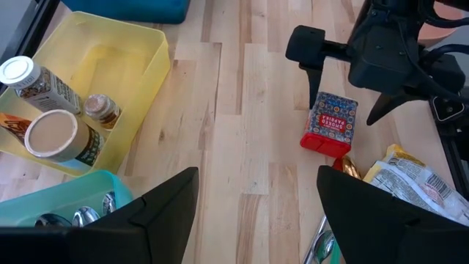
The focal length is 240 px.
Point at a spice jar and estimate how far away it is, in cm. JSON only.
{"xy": [41, 89], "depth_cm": 32.3}
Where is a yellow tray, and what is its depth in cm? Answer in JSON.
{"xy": [105, 53], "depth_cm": 45.1}
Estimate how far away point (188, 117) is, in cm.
39.6
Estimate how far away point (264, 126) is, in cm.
38.8
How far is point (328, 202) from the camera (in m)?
0.095
